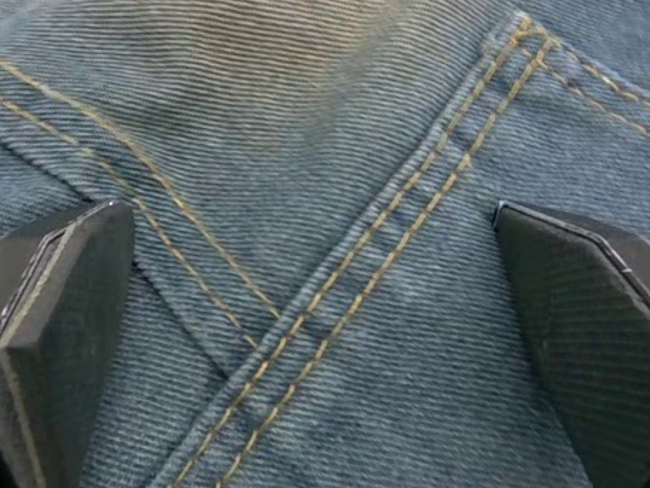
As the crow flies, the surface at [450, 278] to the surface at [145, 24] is 7.4 cm.
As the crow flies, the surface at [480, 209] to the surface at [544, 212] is 1.7 cm.
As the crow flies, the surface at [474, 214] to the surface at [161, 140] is 5.9 cm.
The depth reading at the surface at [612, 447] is 7.4 cm.
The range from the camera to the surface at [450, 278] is 10.0 cm.
